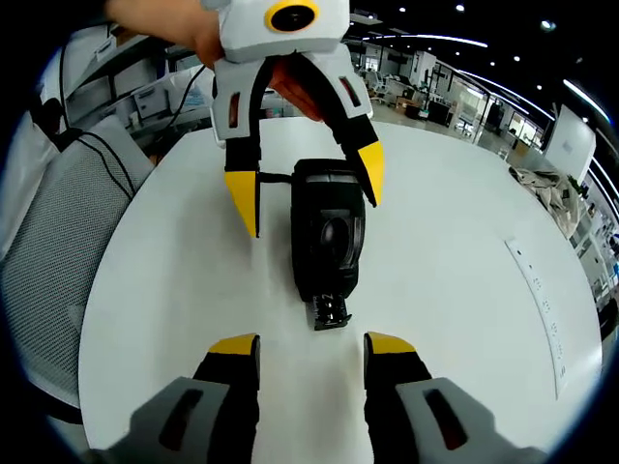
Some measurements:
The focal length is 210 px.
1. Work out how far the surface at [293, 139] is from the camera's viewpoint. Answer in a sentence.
The camera is 353 mm from the surface at [293, 139].
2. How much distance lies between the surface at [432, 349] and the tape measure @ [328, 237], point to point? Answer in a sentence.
It comes to 127 mm.
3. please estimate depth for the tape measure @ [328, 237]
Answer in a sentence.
It's about 113 mm away.
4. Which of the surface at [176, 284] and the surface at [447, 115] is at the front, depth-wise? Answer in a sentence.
The surface at [176, 284] is closer.
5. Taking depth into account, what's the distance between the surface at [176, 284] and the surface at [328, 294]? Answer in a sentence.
I'd say 135 mm.
